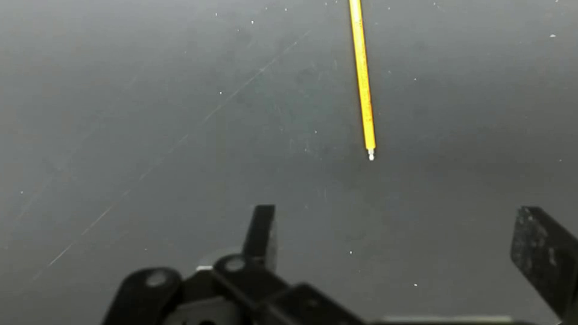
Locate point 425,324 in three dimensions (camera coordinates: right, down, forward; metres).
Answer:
(0.030, 0.036, 0.095)

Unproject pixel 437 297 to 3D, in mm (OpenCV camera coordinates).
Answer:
(149, 136, 434)

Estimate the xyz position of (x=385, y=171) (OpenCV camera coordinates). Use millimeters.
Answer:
(87, 8, 394)

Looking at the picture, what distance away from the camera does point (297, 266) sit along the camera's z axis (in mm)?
441

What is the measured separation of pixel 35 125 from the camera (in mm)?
423

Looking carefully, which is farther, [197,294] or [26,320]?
[26,320]

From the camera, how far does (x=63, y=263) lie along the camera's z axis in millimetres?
476

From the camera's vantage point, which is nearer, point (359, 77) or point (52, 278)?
point (359, 77)

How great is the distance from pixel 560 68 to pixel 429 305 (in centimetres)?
25.1

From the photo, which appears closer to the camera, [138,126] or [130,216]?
[138,126]

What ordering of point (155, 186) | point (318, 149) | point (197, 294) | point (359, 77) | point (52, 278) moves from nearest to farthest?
point (197, 294), point (359, 77), point (318, 149), point (155, 186), point (52, 278)

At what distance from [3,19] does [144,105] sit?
0.13 metres

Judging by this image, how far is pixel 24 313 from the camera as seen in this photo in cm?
50.8

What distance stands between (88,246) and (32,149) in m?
0.11

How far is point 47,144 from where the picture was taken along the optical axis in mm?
428

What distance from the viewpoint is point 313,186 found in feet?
1.34

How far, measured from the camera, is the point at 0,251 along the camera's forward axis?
48.1 centimetres

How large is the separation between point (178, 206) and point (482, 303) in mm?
316

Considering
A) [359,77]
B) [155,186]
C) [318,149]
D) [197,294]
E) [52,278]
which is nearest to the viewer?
[197,294]

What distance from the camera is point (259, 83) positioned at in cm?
38.1

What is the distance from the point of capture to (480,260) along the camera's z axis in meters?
0.41

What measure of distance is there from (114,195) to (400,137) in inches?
10.92

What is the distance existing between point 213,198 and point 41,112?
0.568 ft
